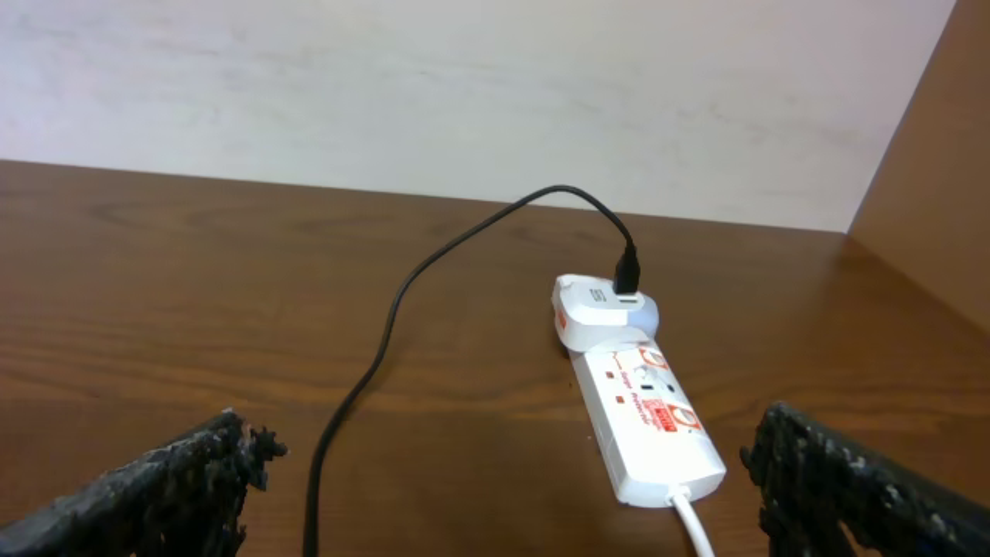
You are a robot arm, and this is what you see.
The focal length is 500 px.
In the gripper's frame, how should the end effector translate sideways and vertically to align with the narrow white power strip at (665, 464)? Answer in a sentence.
Go 0.096 meters right and 0.139 meters down.
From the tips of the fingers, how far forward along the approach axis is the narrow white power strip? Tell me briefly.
Roughly 0.138 meters.
